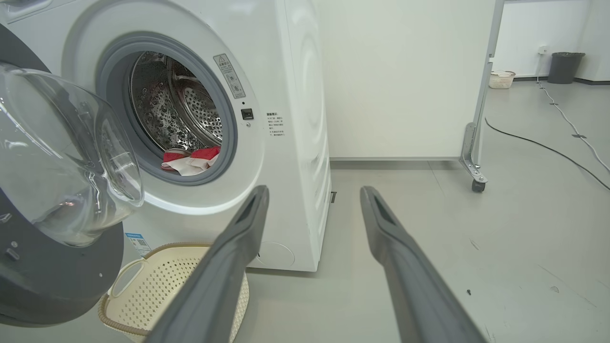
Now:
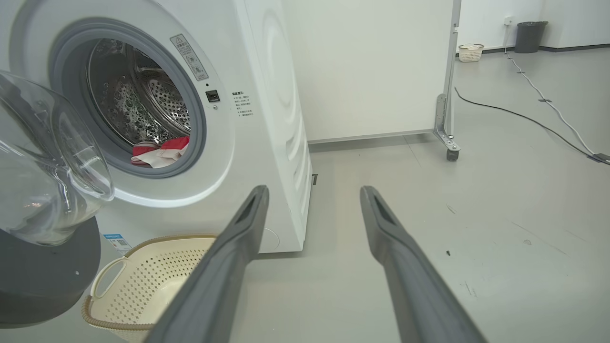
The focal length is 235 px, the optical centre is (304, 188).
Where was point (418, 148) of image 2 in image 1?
[442, 175]
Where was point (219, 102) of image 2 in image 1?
[253, 120]
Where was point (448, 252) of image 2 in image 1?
[468, 291]
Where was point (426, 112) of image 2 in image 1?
[453, 139]
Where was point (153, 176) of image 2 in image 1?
[180, 183]
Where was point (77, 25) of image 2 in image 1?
[127, 37]
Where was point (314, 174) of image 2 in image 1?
[333, 192]
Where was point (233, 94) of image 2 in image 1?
[268, 114]
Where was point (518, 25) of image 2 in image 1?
[553, 54]
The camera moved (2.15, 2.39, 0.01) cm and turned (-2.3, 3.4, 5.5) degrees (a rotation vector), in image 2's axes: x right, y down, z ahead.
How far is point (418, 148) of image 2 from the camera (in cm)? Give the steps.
Match in image 1: (442, 175)
Lens distortion: small
Corrected for the turn = (442, 175) rotated by (2.3, -3.4, -5.5) degrees = (422, 154)
Shift in y = 154 - 148 = 6 px, too small to triangulate
Estimated depth: about 102.0 cm
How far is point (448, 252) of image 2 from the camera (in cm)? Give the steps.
Match in image 1: (468, 291)
Lens distortion: small
Corrected for the turn = (468, 291) rotated by (2.3, -3.4, -5.5) degrees = (454, 262)
Shift in y = 262 - 252 = 10 px
Pixels from centre = 262 - 188 = 74 px
Depth = (focal length * move down - pixels from centre * move ahead) / shift = (235 * 2.39 - 74 * 0.01) / 10 = (561.65 - 0.74) / 10 = 560.91 / 10 = 56.1 cm
